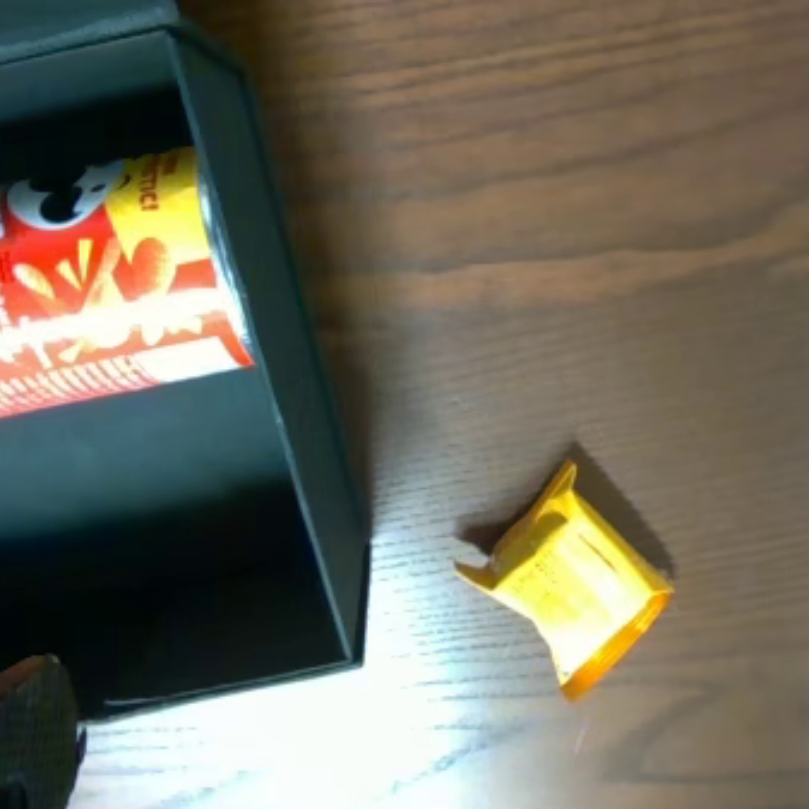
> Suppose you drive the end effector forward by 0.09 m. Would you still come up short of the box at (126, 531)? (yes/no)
yes
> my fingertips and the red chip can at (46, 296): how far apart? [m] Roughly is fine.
approximately 0.17 m
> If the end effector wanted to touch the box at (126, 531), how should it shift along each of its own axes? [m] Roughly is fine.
left: 0.12 m; down: 0.09 m; forward: 0.18 m
